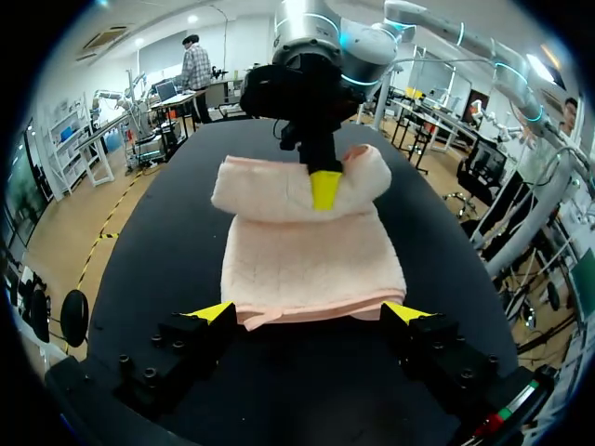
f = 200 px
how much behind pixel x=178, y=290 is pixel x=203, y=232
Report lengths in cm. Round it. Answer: ~6cm
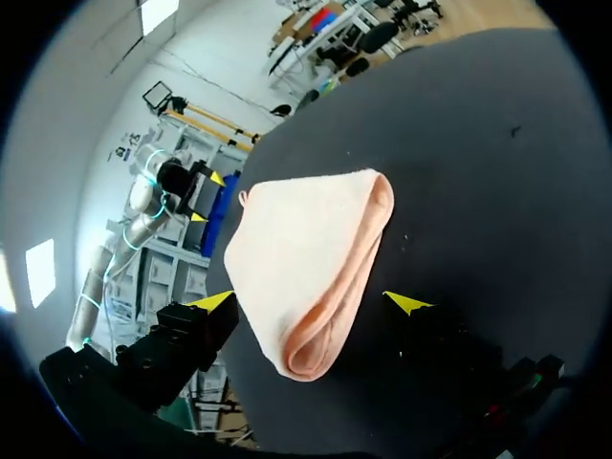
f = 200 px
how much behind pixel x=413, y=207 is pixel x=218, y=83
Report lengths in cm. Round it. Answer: ~172cm
